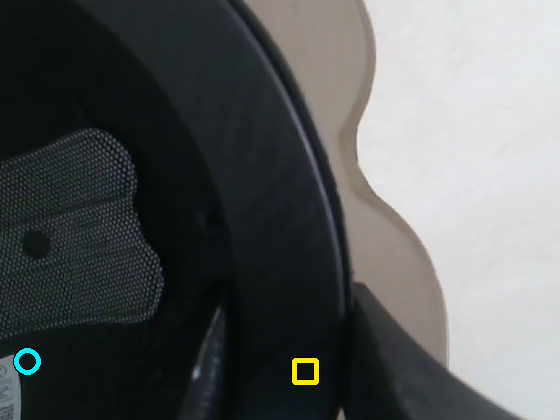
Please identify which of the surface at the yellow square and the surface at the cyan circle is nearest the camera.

The surface at the yellow square.

